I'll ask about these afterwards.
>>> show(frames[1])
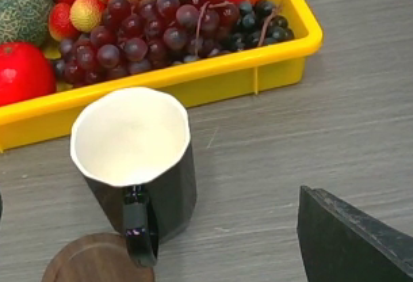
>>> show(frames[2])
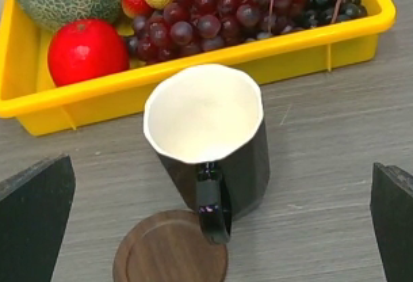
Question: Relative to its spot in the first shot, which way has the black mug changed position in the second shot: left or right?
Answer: right

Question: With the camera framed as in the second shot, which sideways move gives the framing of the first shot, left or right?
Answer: right

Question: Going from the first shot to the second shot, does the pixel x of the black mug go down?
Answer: no

